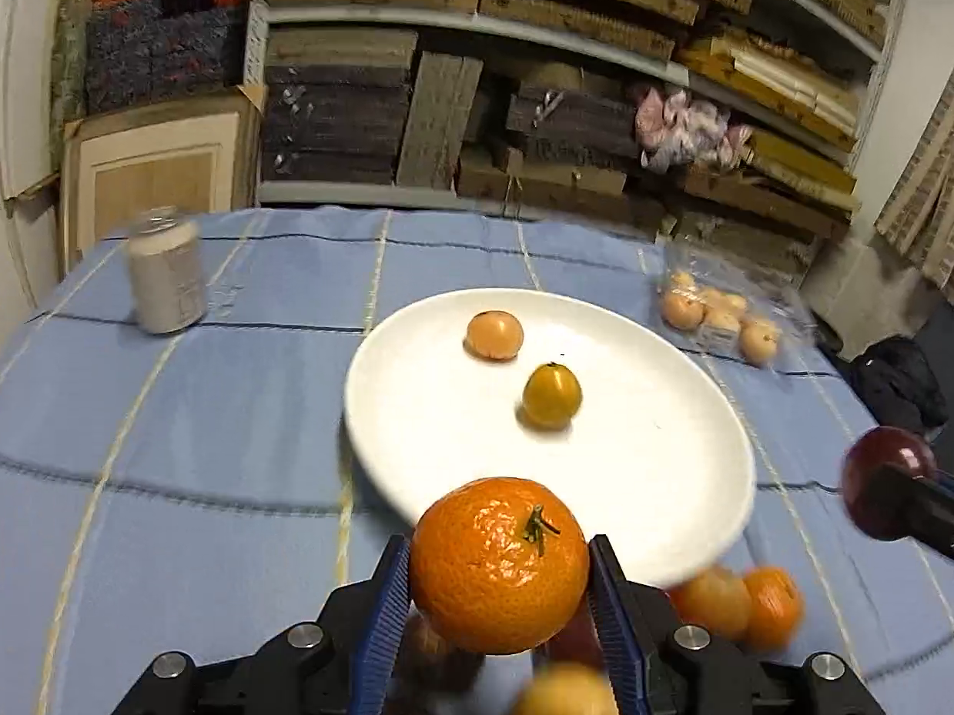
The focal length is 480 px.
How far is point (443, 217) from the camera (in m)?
0.534
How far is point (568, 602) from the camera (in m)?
0.103
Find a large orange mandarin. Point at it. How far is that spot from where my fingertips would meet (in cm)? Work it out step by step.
Where the fingertips would meet: pixel (499, 549), depth ≈ 13.1 cm
Large orange mandarin: pixel (500, 549), depth ≈ 10.1 cm
Forward = object depth − fingertip depth = 10.1 − 13.1 = -3.0 cm
Right of the fingertips ≈ 0.0 cm
Down from the fingertips ≈ -0.8 cm
Distance = √(forward² + right² + down²) = √((-3.0)² + 0.0² + (-0.8)²) = 3.1 cm
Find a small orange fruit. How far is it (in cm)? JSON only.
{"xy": [778, 609], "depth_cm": 20.3}
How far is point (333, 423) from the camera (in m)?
0.280
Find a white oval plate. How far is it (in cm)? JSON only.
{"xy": [654, 466], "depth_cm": 30.1}
